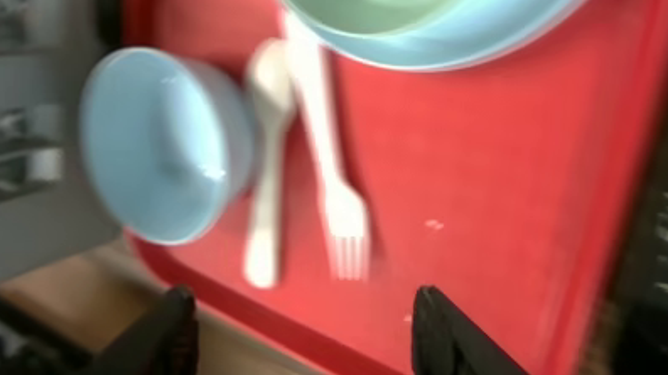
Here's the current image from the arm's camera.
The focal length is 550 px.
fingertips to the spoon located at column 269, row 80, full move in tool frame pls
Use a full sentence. The TCP reaches the spoon located at column 269, row 80 after a tool-frame translation of 22 millimeters left, 46 millimeters down and 227 millimeters forward.
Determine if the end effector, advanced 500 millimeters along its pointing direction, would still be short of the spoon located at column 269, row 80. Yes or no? No
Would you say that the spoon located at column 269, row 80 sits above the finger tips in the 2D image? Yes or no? Yes.
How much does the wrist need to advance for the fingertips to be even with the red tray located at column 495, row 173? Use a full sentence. Counting only the direction the gripper points, the red tray located at column 495, row 173 is ahead of the jaw tips by 158 millimeters.
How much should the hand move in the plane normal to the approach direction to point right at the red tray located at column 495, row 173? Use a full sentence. To center the red tray located at column 495, row 173 on the tool axis, the gripper moves 92 millimeters right and 67 millimeters down.
